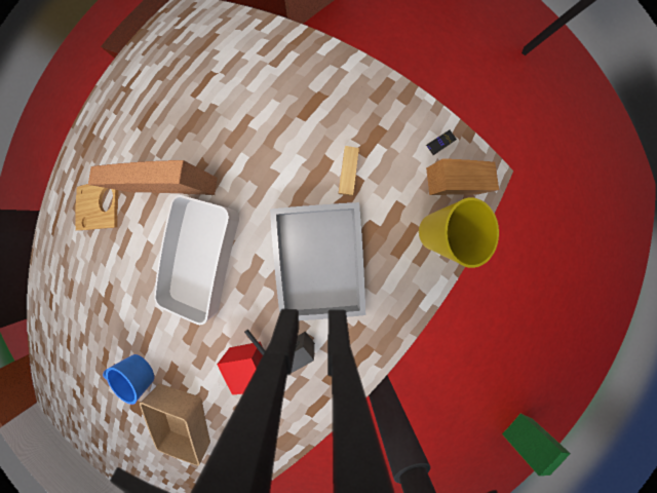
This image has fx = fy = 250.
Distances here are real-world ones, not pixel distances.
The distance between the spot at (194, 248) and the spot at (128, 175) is 15.0 cm.
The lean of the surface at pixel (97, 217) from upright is 90 deg.
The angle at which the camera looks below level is 86 deg.
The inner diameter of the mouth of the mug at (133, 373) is 7.0 cm.
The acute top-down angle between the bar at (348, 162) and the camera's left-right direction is 82 deg.
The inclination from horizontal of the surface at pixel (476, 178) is 0 deg.
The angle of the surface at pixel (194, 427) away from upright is 1 deg.
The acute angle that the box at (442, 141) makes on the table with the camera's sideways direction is 36 deg.
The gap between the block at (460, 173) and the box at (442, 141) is 2.0 cm.
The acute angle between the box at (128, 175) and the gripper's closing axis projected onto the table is 6 deg.
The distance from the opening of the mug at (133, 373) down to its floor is 7.1 cm.
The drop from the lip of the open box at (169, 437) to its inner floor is 6.7 cm.
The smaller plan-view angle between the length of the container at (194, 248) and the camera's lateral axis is 73 deg.
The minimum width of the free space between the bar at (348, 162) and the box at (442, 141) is 11.1 cm.
